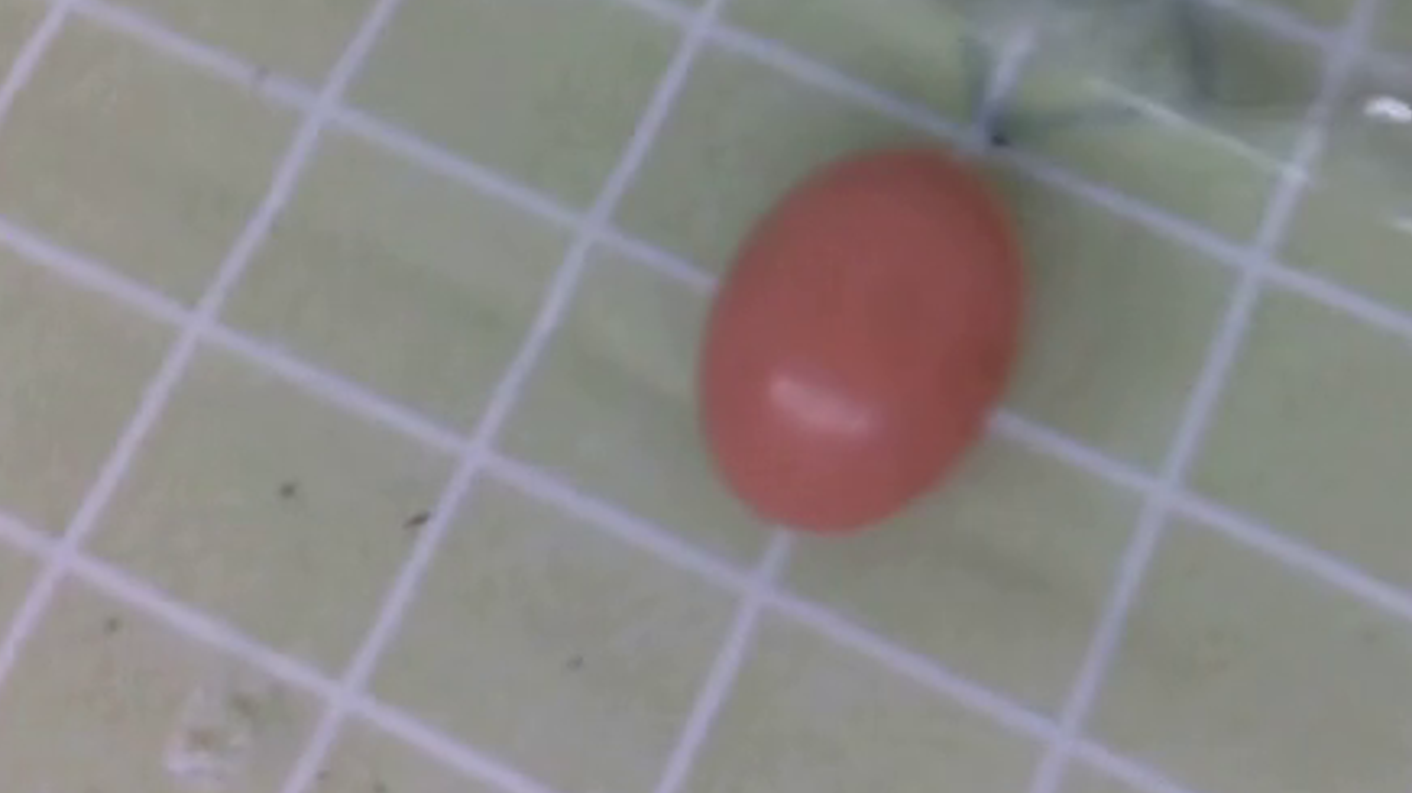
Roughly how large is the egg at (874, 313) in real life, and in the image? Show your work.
True size ≈ 5.8 cm
Edges: (771, 520), (953, 155)
Size in the image = √((953 − 771)² + (520 − 155)²) = 408 px
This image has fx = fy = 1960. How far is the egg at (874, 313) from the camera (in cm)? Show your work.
Distance = focal length × true size ÷ size in the image = 1960 × 5.8 ÷ 408 = 27.9 cm
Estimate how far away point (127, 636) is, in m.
0.289
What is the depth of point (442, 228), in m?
0.307
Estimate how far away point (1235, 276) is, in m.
0.305
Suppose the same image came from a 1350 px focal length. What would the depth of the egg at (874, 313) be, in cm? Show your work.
Distance = focal length × true size ÷ size in the image = 1350 × 5.8 ÷ 408 = 19.2 cm
